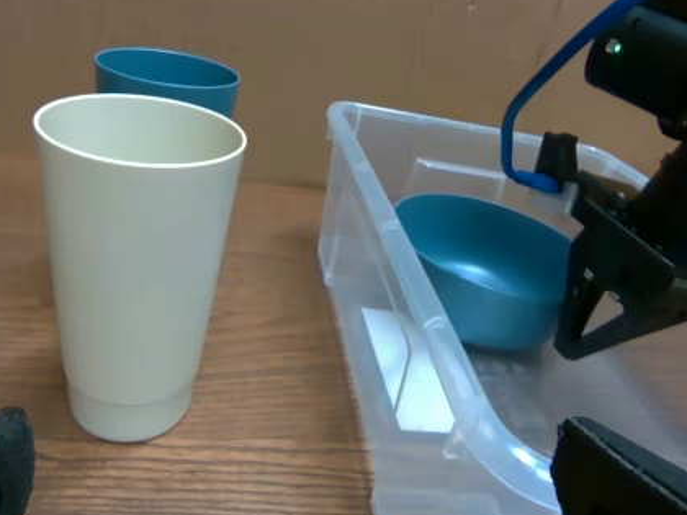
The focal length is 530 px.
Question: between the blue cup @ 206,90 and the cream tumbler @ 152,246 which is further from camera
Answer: the blue cup

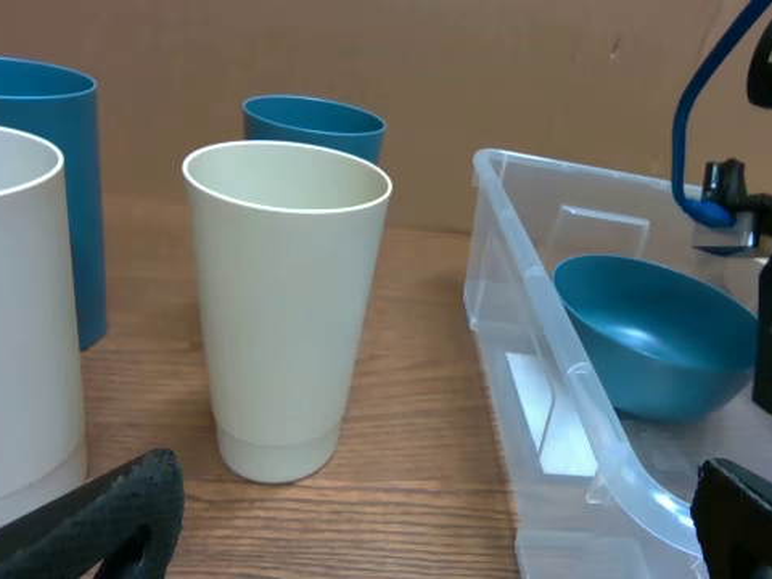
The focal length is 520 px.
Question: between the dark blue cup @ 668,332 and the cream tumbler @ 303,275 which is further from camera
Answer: the dark blue cup

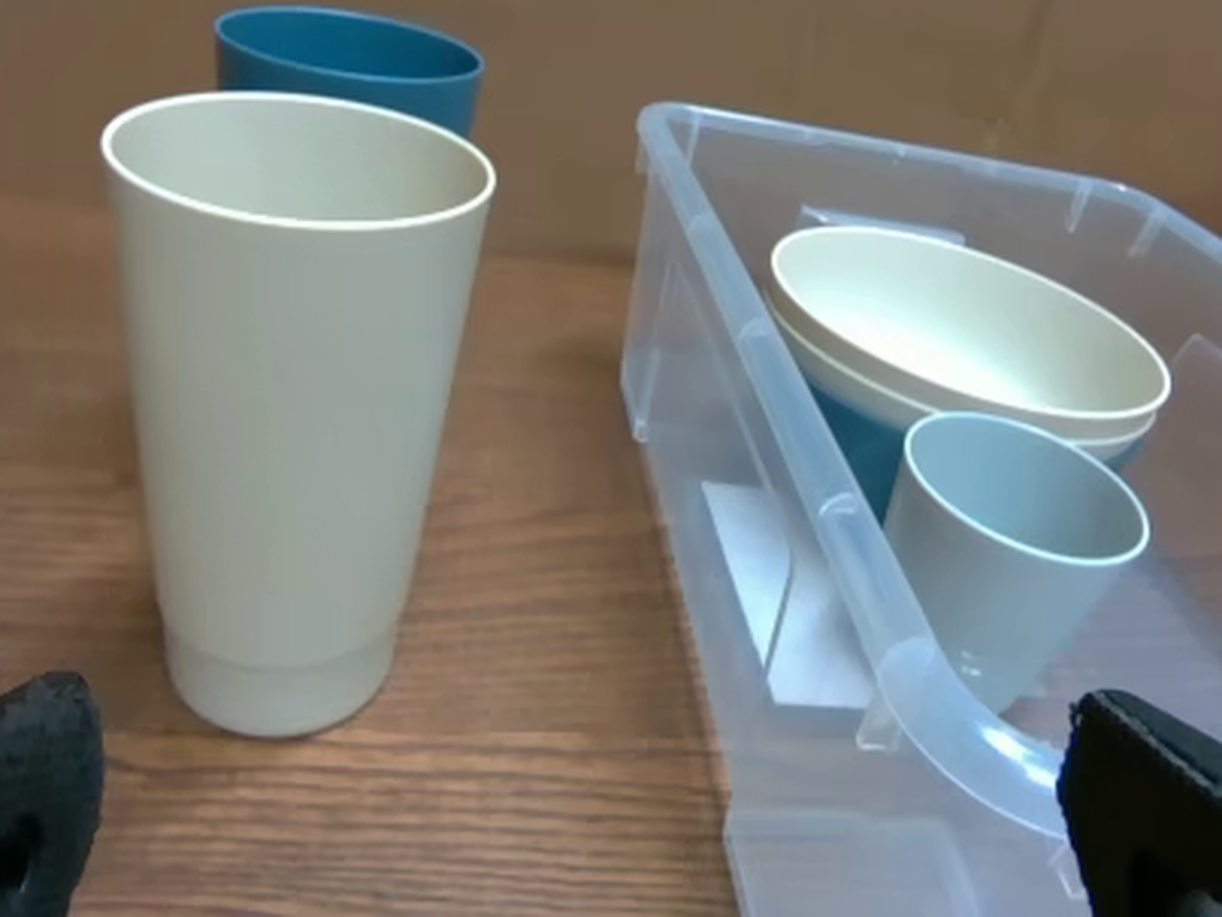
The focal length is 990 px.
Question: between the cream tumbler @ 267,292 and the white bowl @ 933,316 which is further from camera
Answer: the white bowl

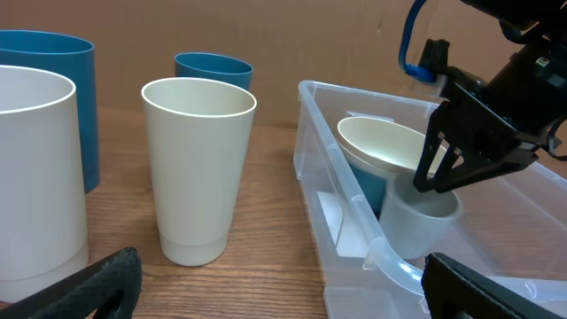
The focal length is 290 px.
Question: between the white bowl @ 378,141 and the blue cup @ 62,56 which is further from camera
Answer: the white bowl

